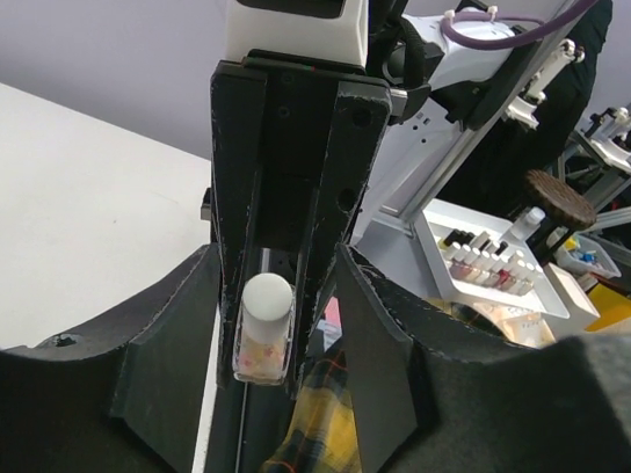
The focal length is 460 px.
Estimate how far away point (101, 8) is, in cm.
71.8
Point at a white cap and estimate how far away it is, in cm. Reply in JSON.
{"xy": [267, 293], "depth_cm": 14.2}
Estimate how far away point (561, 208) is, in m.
1.594
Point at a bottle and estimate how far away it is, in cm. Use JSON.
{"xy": [529, 220], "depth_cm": 89.8}
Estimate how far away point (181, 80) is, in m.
0.786
